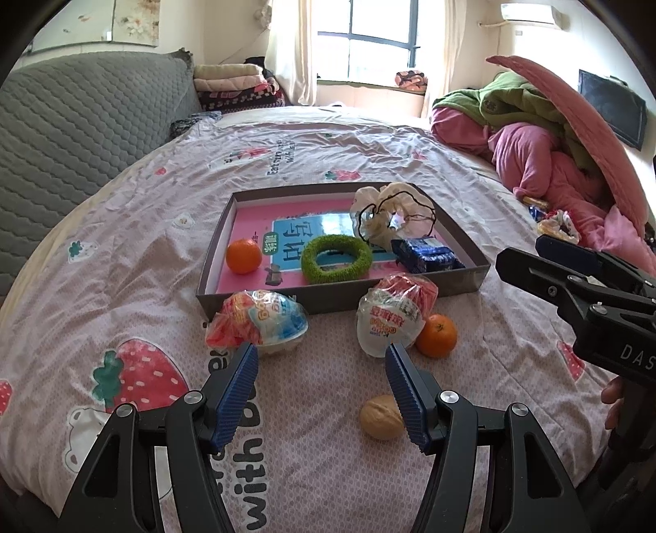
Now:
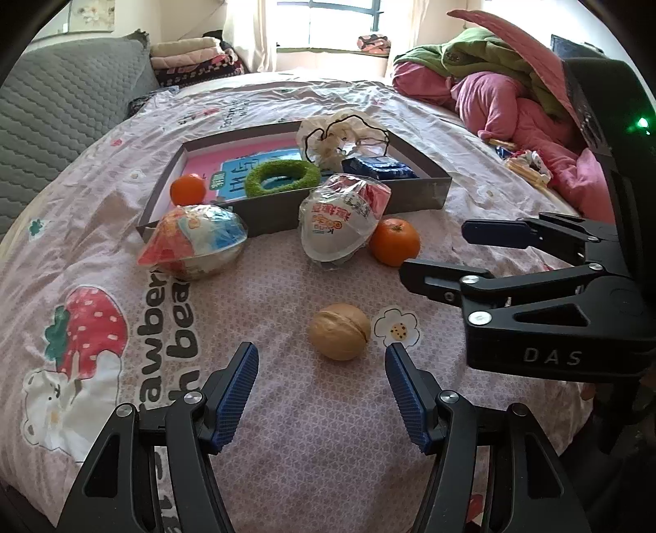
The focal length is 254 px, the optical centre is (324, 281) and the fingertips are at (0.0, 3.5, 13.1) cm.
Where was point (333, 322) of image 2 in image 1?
[382, 413]
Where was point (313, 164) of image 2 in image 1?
[365, 242]
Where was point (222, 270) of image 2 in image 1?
[283, 352]
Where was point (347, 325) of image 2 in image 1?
[392, 417]
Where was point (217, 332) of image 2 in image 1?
[279, 409]
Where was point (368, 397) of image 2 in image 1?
[400, 468]
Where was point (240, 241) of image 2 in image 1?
[303, 332]
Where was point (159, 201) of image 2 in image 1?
[214, 261]
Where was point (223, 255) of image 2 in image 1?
[288, 345]
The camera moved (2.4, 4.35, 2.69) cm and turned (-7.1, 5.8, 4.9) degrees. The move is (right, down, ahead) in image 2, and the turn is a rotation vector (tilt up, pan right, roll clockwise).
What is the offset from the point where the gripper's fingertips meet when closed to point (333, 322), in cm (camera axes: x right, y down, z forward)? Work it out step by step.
Same point in image 1: (382, 413)
Lens distortion: too large to triangulate
Estimated depth ≈ 13.3 cm
Right of the camera = (x − centre x) × depth / focal length = (333 − 324) × 13.3 / 254 = 0.5 cm
Down from the camera = (y − centre y) × depth / focal length = (322 − 281) × 13.3 / 254 = 2.1 cm
From the fingertips = (right, down, depth) − fingertips = (0.5, 2.1, 13.3) − (0.0, 3.5, 13.1) = (0.5, -1.4, 0.2) cm
If I closed now, would that point be between the fingertips? maybe
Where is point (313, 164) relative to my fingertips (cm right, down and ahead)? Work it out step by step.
Same point in image 1: (365, 242)
Lens distortion: too large to triangulate
Estimated depth ≈ 24.1 cm
Right of the camera ≈ -1.1 cm
Down from the camera ≈ -12.0 cm
From the fingertips = (right, down, depth) − fingertips = (-1.1, -12.0, 24.1) − (0.0, 3.5, 13.1) = (-1.1, -15.5, 11.0) cm
If I closed now, would that point be between the fingertips? no
